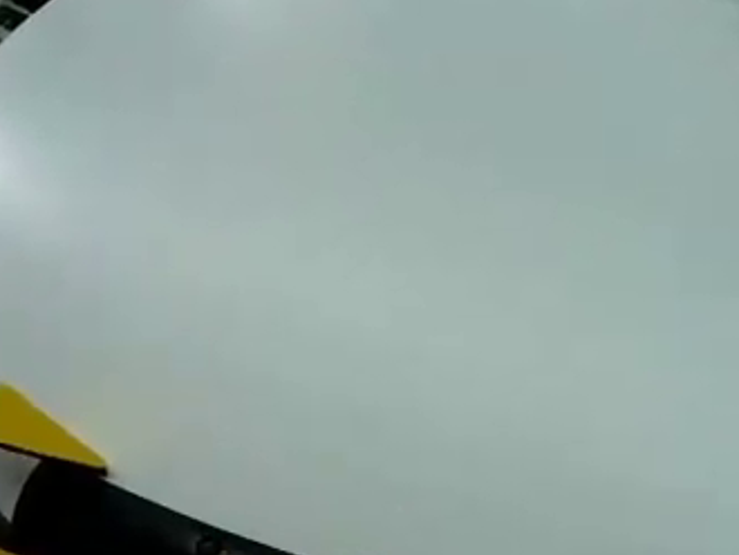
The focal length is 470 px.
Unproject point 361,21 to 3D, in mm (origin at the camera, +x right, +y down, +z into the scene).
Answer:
(4, -176, 292)

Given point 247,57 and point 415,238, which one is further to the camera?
point 247,57

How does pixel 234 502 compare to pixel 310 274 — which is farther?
pixel 310 274

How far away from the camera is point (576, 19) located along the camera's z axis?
266 mm

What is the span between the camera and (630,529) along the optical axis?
0.392ft

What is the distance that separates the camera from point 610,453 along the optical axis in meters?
0.134

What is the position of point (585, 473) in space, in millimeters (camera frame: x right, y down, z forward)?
(73, 58, 132)

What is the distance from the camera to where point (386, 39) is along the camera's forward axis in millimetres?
274

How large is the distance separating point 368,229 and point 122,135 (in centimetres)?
19.3

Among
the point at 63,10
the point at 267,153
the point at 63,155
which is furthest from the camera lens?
the point at 63,10

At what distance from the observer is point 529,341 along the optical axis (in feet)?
0.520

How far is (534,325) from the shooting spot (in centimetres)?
16.2

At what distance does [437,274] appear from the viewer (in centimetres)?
17.8

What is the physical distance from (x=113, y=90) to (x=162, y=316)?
0.789ft

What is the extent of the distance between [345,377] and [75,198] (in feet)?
0.687

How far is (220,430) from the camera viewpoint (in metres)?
0.156

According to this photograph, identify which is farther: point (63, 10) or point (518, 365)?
point (63, 10)

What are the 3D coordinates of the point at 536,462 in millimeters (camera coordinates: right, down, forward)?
(56, 56, 137)

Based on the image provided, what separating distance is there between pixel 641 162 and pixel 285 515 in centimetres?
21.4

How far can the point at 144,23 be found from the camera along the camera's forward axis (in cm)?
38.6

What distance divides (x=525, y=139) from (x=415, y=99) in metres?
0.061

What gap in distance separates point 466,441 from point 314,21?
0.961 feet

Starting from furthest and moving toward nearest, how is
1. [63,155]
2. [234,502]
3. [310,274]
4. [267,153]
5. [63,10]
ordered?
[63,10]
[63,155]
[267,153]
[310,274]
[234,502]
